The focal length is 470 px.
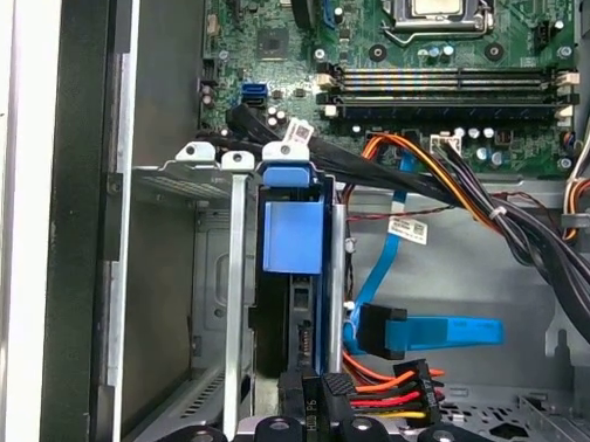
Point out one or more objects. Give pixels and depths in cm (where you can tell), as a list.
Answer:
- multicoloured power plug (402, 392): 17.6 cm
- blue data cable plug (425, 333)

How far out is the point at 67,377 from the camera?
0.521ft

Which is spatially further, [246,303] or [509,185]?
[509,185]

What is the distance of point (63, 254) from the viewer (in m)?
0.160

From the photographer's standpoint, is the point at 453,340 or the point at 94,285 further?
the point at 453,340

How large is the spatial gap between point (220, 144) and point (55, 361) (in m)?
0.156

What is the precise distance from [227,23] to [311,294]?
227 millimetres

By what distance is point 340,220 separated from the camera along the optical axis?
0.181 metres

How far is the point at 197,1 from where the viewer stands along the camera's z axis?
306 millimetres

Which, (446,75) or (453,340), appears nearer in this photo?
(453,340)

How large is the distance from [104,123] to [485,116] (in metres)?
0.229

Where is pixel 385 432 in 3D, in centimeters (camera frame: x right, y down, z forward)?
(2.1, 4.8, 10.7)

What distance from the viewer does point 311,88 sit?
314 millimetres

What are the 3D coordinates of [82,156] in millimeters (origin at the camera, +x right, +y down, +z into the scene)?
(-75, -23, 161)

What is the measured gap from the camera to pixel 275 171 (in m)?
0.168

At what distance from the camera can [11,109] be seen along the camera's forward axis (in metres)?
0.357

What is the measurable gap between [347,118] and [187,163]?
15.7cm

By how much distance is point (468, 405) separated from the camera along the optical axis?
303mm
